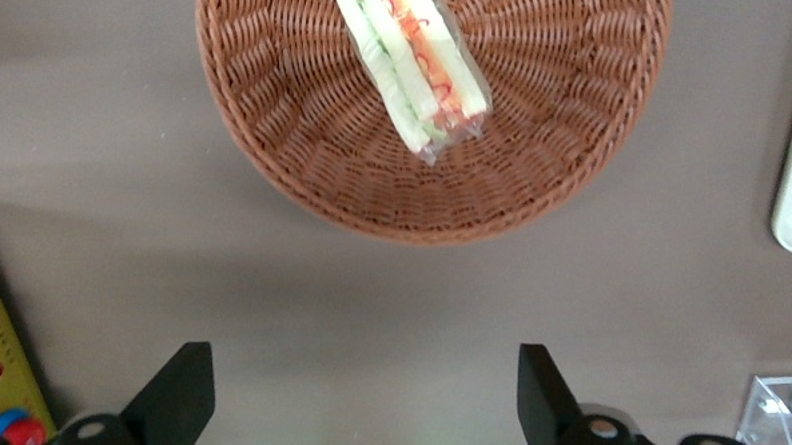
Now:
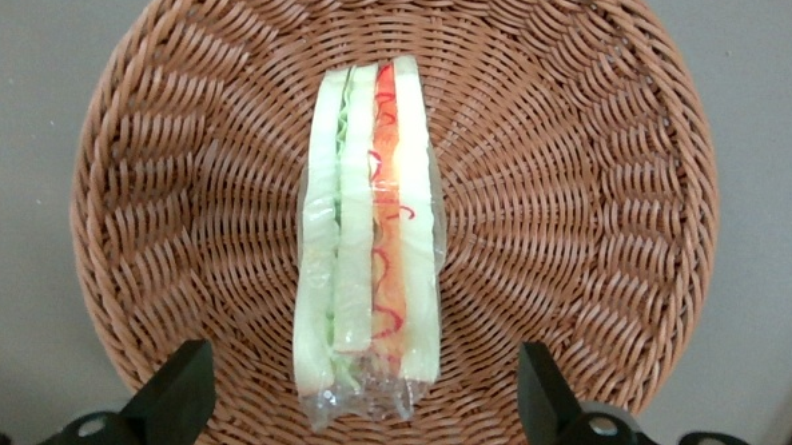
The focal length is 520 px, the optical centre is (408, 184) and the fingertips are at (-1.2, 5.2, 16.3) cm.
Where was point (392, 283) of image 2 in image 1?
[434, 68]
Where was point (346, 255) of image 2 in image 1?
[400, 67]
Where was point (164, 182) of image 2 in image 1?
[272, 94]
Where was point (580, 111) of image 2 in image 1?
out of view
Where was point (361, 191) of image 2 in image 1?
[390, 26]
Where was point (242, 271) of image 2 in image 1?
[351, 124]
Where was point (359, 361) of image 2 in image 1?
[437, 118]
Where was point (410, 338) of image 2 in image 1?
[460, 92]
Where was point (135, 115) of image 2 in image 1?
[231, 60]
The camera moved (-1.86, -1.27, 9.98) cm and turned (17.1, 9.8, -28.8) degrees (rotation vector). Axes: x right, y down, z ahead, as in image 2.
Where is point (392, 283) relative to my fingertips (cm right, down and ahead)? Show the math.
Same point in image 1: (434, 68)
Lens distortion: small
Without the rotation = (434, 68) rotated by (-17.1, -9.8, 28.8) degrees = (362, 223)
Parallax in y = 223 - 283 = -60 px
Pixels from centre = 223 - 184 = 39 px
Depth = (focal length * move down - pixels from centre * move ahead) / parallax = (520 * (-1.27) - 39 * 9.98) / (-60) = (-660.4 - 389.22) / (-60) = -1049.62 / (-60) = 17.5 cm
Right of the camera = (x - centre x) * depth / focal length = (392 - 408) * 17.5 / 520 = -0.5 cm
Down from the camera = (y - centre y) * depth / focal length = (283 - 184) * 17.5 / 520 = 3.3 cm
From the fingertips = (right, down, depth) - fingertips = (-0.5, 3.3, 17.5) - (-1.2, 5.2, 16.3) = (0.7, -1.9, 1.2) cm
Would closing now pinch that exact spot? maybe
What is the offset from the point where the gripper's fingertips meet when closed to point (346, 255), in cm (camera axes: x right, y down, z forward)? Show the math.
Same point in image 1: (400, 67)
Lens distortion: small
Without the rotation = (400, 67) rotated by (-17.1, -9.8, 28.8) degrees = (333, 206)
Parallax in y = 206 - 255 = -49 px
Pixels from centre = 206 - 184 = 22 px
Depth = (focal length * move down - pixels from centre * move ahead) / parallax = (520 * (-1.27) - 22 * 9.98) / (-49) = (-660.4 - 219.56) / (-49) = -879.96 / (-49) = 18.0 cm
Right of the camera = (x - centre x) * depth / focal length = (346 - 408) * 18.0 / 520 = -2.1 cm
Down from the camera = (y - centre y) * depth / focal length = (255 - 184) * 18.0 / 520 = 2.5 cm
From the fingertips = (right, down, depth) - fingertips = (-2.1, 2.5, 18.0) - (-1.2, 5.2, 16.3) = (-0.9, -2.7, 1.7) cm
Would closing now pinch that exact spot? no
